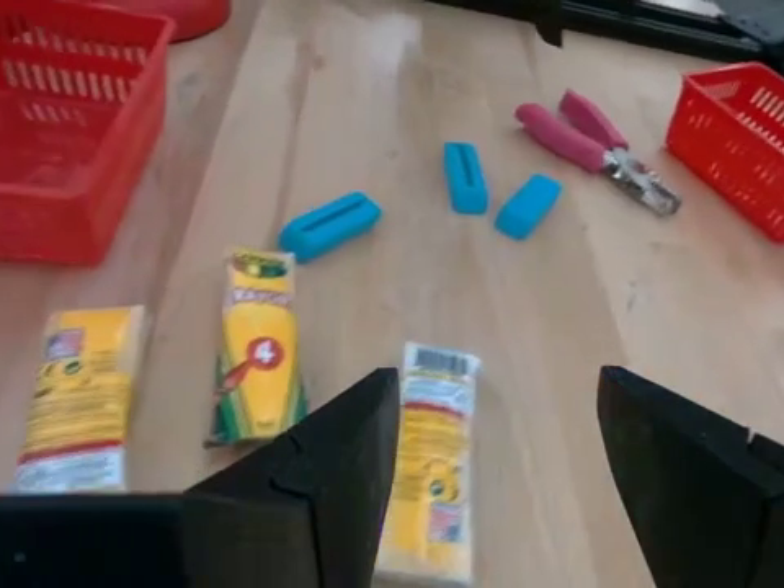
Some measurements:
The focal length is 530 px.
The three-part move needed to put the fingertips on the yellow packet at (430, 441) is 1.8cm left, 7.2cm down and 8.2cm forward.
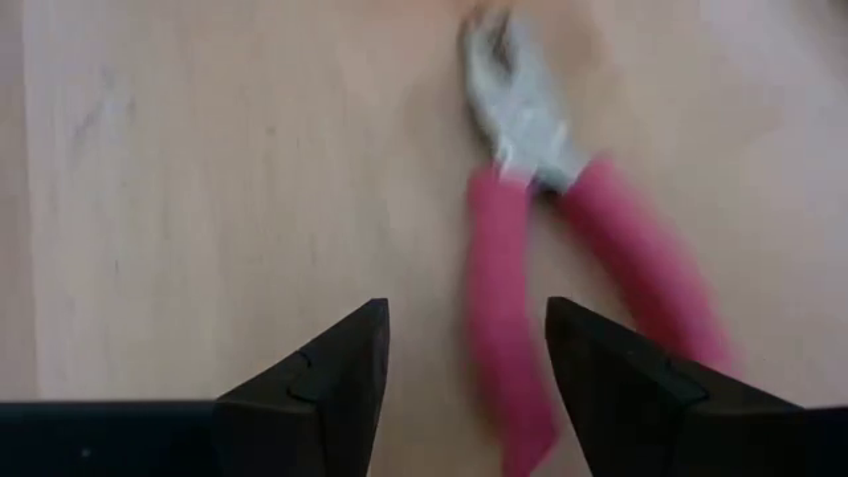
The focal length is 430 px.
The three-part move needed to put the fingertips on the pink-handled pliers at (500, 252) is 0.9cm right, 1.2cm up and 1.2cm forward.
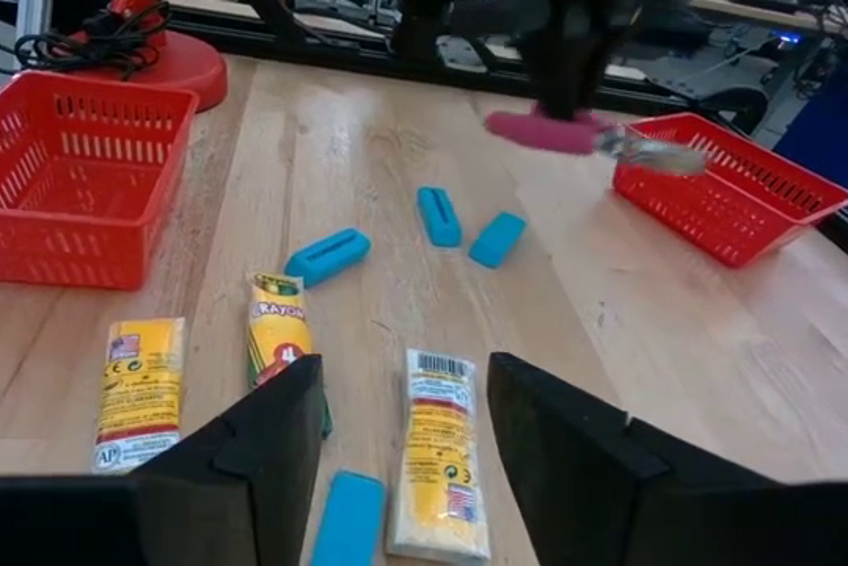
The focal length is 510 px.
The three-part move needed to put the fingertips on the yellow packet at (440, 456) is 2.5cm right, 8.7cm down and 8.1cm forward.
